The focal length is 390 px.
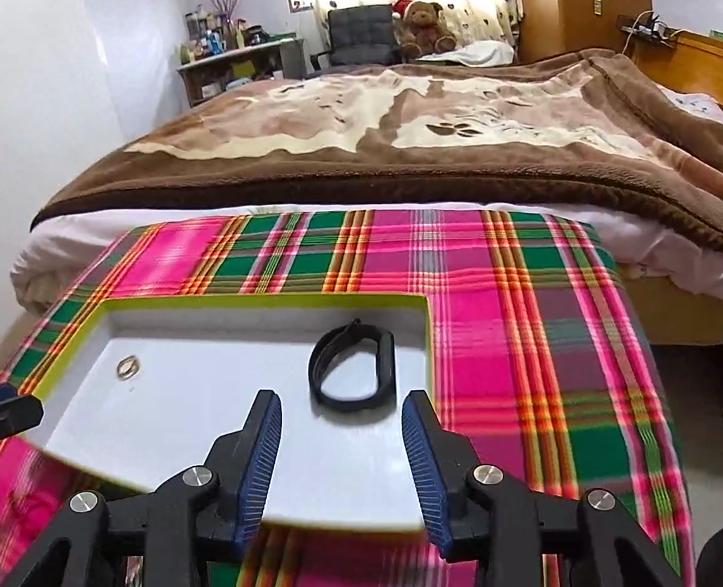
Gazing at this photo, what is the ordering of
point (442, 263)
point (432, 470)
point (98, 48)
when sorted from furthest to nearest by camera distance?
point (98, 48) → point (442, 263) → point (432, 470)

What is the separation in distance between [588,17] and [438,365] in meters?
1.984

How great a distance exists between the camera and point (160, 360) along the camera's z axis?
268mm

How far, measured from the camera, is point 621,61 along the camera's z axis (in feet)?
3.759

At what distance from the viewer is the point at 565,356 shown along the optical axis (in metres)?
0.233

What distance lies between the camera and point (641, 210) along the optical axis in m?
0.433

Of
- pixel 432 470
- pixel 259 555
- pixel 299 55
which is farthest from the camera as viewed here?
pixel 299 55

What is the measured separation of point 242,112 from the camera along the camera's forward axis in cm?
107.7

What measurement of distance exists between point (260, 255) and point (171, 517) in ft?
1.072

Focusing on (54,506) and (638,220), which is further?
(638,220)

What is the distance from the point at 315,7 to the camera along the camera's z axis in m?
2.047

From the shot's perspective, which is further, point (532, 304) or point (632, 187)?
point (632, 187)

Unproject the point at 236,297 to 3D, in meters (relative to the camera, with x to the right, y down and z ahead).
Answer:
(-0.090, 0.003, 0.271)

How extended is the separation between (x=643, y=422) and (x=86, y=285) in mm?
536

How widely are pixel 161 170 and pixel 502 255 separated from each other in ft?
2.313

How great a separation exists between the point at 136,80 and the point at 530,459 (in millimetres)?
2345

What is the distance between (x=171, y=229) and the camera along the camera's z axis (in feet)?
1.437

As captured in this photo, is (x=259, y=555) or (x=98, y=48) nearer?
(x=259, y=555)

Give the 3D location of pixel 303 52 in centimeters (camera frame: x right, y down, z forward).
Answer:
(-35.7, -159.9, 218.7)

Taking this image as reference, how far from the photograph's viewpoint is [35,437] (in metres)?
0.195

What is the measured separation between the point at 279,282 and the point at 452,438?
0.866 feet

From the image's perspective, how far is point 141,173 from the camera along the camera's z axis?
69.3cm

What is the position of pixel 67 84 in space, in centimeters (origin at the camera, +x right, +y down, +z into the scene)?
(-130.2, -96.4, 118.0)
